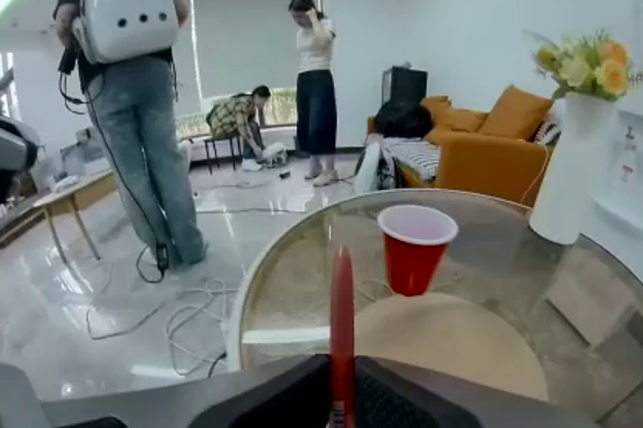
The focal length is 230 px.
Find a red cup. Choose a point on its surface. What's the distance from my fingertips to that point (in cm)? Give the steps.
Where the fingertips would meet: at (329, 351), depth: about 10.7 cm
Red cup: at (416, 247), depth: about 19.4 cm
Forward = object depth - fingertip depth = 19.4 - 10.7 = 8.7 cm
Right of the fingertips: about 6.8 cm
Down from the fingertips: about -4.7 cm
Distance = sqrt(forward^2 + right^2 + down^2) = sqrt(8.7^2 + 6.8^2 + (-4.7)^2) = 12.0 cm
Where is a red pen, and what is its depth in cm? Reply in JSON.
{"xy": [342, 380], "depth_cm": 9.9}
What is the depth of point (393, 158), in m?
1.346
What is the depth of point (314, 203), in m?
1.623
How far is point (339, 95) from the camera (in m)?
2.714
